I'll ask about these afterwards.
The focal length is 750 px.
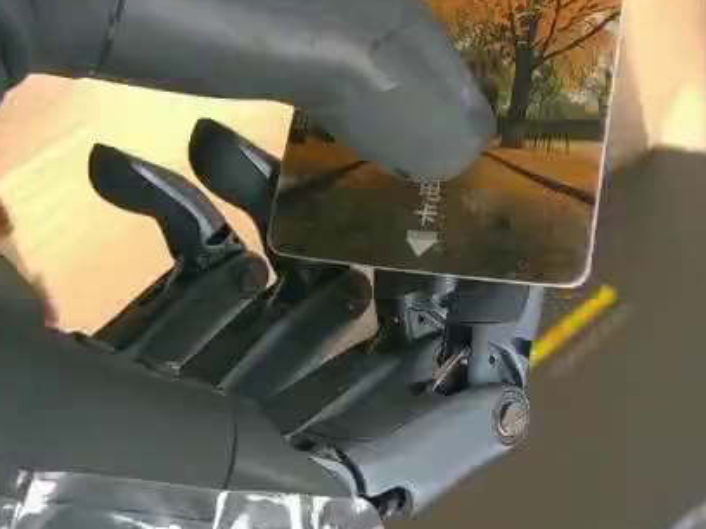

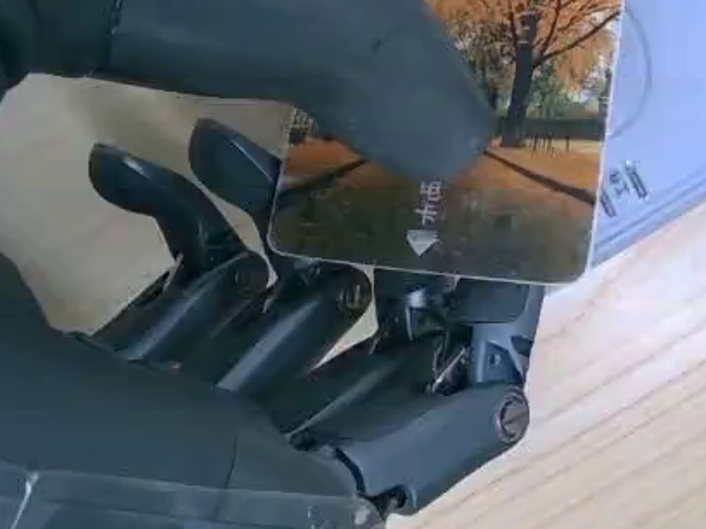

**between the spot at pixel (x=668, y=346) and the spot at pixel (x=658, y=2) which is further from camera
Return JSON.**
{"estimate": "spot at pixel (x=668, y=346)"}

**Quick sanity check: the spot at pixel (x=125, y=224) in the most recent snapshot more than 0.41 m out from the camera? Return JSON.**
{"estimate": false}

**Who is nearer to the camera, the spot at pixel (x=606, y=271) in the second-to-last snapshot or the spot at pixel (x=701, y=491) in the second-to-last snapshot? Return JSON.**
{"estimate": "spot at pixel (x=701, y=491) in the second-to-last snapshot"}

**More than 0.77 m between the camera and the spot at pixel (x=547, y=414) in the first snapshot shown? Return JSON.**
{"estimate": false}

